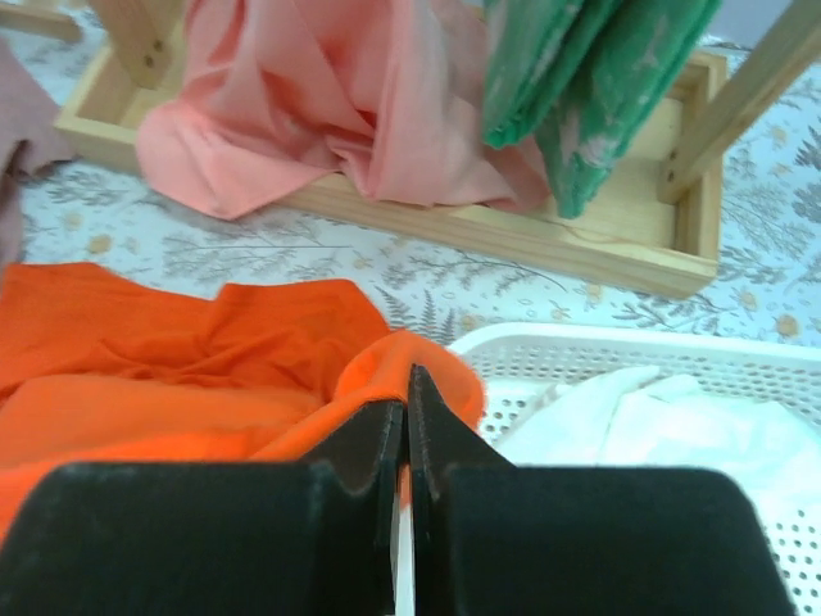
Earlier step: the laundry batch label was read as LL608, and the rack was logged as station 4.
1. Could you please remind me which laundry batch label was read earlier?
The laundry batch label was read as LL608.
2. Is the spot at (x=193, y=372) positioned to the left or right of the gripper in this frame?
Left.
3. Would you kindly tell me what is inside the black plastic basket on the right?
The basket on the right is actually white, and it has a white cloth inside it.
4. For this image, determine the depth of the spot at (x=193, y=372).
0.395 m.
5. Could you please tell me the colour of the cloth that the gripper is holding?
Bright orange
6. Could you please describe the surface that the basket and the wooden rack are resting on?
They are resting on a pale surface with a printed pattern of plants and leaves.
